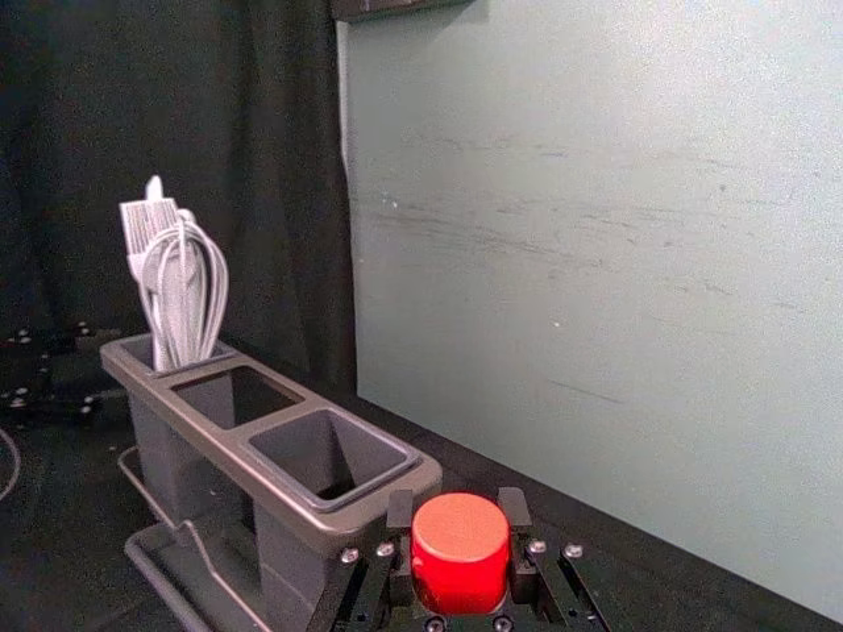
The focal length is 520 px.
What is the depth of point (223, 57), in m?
0.83
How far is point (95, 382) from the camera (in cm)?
64.8
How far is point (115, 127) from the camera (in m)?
0.78
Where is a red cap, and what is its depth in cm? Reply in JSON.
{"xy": [459, 552], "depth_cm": 13.1}
